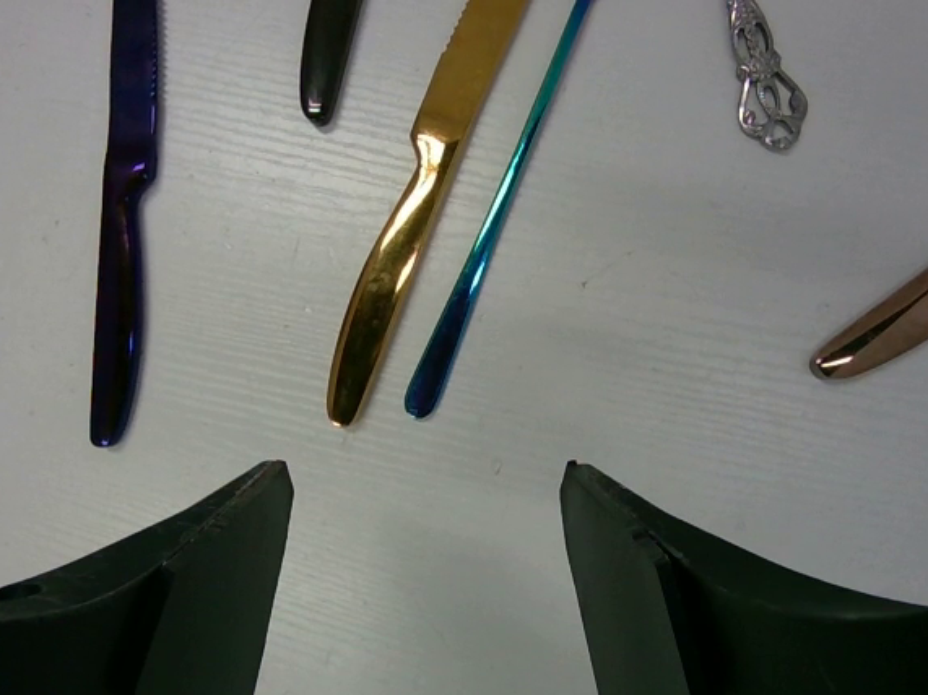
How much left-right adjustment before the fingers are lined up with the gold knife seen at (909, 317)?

Right by 0.148 meters

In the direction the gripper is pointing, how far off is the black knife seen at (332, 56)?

About 0.149 meters

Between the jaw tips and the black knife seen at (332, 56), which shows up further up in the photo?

The black knife seen at (332, 56)

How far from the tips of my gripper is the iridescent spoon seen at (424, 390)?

About 0.073 meters

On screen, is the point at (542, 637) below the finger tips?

Yes

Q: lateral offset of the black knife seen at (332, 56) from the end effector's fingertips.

Left by 0.032 meters

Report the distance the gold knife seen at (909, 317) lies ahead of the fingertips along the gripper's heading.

About 0.061 meters

